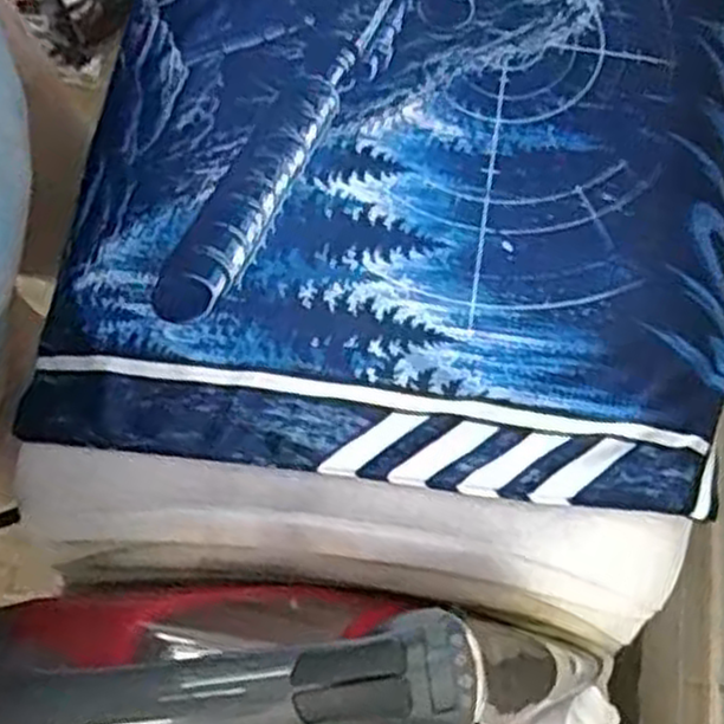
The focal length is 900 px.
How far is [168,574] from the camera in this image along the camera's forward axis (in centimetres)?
44.4

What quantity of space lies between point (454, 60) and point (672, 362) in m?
0.20

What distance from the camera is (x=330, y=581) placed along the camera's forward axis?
436 millimetres

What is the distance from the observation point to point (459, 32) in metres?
0.50

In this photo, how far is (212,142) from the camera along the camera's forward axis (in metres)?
0.49

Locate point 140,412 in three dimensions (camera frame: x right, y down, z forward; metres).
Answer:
(-0.109, 0.025, 0.452)

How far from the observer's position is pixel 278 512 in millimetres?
436

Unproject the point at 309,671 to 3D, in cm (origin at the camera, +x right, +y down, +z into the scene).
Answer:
(-1.9, 11.5, 33.3)

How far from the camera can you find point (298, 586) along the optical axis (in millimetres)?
437

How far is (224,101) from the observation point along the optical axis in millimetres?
496

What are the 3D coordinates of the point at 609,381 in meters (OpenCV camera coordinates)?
(0.125, 0.010, 0.445)

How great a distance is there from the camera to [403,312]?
1.505ft

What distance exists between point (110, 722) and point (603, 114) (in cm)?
38.1

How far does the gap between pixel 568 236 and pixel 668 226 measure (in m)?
0.06

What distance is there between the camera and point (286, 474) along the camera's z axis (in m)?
0.44

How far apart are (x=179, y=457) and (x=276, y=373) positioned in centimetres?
6.2

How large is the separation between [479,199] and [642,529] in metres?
0.19

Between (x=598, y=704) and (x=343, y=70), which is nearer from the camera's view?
(x=598, y=704)

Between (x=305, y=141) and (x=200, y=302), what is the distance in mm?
104
